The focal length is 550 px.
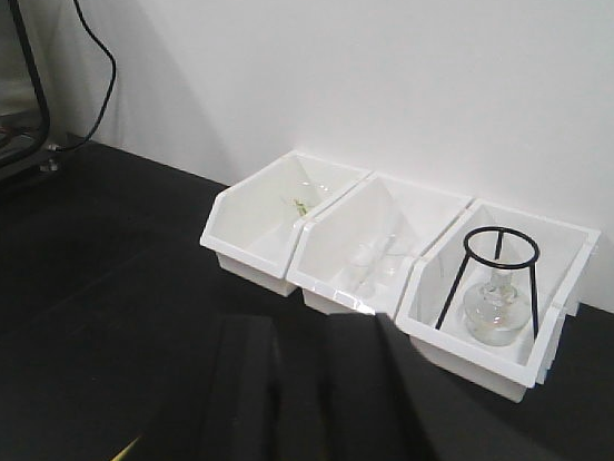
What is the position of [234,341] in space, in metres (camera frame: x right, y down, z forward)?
(-0.014, 0.021, 0.105)

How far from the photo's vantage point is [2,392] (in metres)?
0.648

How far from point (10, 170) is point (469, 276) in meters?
0.886

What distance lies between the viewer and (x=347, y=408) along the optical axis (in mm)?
88

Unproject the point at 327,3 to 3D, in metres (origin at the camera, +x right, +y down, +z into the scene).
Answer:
(0.029, -0.317, 0.758)

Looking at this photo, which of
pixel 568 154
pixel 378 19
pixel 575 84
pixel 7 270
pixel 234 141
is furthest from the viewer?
pixel 234 141

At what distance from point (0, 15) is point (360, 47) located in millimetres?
668

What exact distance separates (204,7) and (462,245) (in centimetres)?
56.7

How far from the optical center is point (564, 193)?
2.272 ft

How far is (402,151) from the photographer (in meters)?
0.802

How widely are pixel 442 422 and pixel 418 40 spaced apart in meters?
0.696

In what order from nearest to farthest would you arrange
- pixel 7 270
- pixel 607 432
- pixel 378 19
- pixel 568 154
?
pixel 607 432 → pixel 568 154 → pixel 378 19 → pixel 7 270

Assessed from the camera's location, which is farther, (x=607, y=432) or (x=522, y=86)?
(x=522, y=86)

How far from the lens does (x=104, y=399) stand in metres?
0.637

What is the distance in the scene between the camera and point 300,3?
0.783 metres

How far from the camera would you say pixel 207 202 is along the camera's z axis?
1.013m

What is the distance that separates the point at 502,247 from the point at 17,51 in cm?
91.2

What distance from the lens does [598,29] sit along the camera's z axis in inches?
23.08

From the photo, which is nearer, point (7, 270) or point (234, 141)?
point (7, 270)

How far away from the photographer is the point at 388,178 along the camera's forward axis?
2.721 ft

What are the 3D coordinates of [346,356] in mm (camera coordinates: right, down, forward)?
(7, 22, 99)

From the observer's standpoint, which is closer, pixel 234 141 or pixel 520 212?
pixel 520 212

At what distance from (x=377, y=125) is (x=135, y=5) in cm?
52.1
